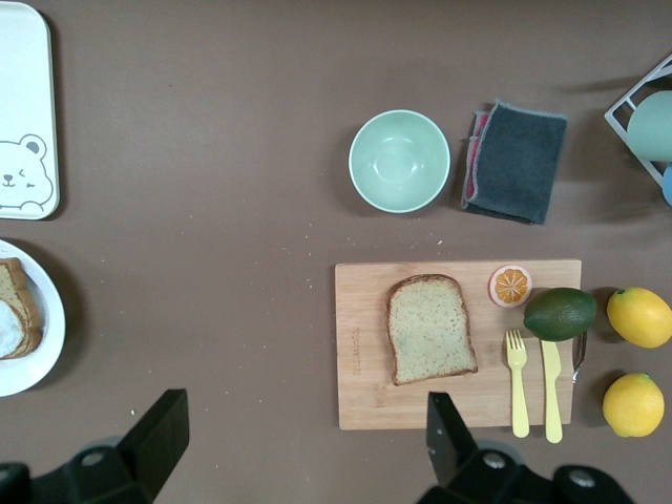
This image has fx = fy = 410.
Q: Does the bread slice at column 425, row 314 measure wider than 6.1 centimeters across?
A: yes
Q: Give the depth of the bread slice at column 425, row 314 relative to the camera. [cm]
A: 54.8 centimeters
Q: What is the true 3D distance from the cutting board at column 372, row 403 to the plate at column 19, row 373? [cm]
A: 49.6 centimeters
Q: What depth does the camera see the cutting board at? [cm]
A: 56.8 centimeters
